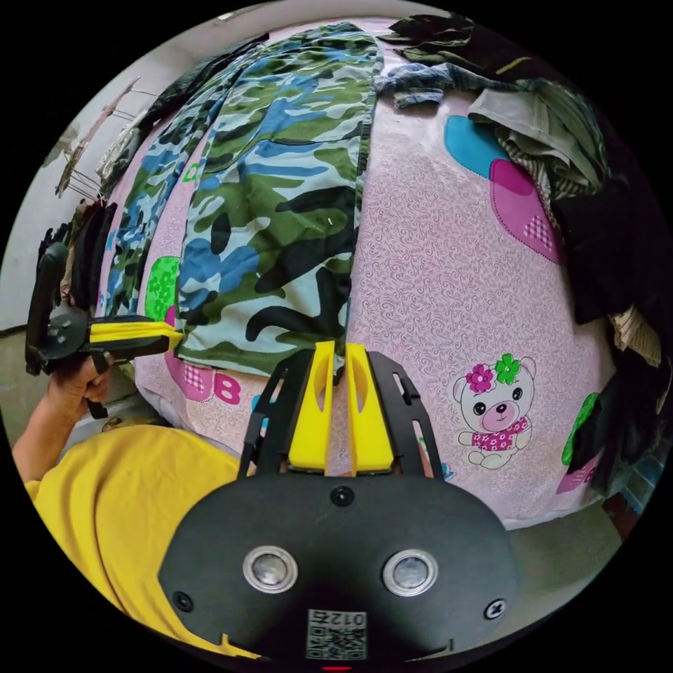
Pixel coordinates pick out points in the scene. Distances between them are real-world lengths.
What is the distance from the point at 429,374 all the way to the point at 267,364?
0.17 metres

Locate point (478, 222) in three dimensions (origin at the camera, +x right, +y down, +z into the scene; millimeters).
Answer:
(148, -126, 152)

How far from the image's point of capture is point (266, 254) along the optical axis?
0.18 meters

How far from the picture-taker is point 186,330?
213 mm

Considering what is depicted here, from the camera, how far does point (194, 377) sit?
0.755 ft

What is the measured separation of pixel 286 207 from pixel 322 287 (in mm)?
94

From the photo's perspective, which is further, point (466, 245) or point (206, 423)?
point (206, 423)

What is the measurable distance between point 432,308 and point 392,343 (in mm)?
52

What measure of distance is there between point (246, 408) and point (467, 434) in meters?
0.26

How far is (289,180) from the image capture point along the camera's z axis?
6.55 inches

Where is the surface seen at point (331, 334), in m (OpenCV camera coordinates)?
(-0.006, -0.008, 0.184)

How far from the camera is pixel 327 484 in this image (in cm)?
4.6

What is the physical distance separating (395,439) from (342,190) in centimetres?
21.7

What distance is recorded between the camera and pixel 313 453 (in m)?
0.06

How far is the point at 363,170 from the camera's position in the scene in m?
0.17

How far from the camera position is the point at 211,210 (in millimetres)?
186

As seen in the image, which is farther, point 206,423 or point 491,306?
point 206,423

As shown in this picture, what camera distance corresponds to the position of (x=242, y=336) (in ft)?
0.66

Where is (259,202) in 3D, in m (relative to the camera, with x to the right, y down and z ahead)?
(-0.086, -0.151, 0.170)

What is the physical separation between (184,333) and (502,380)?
1.280 feet
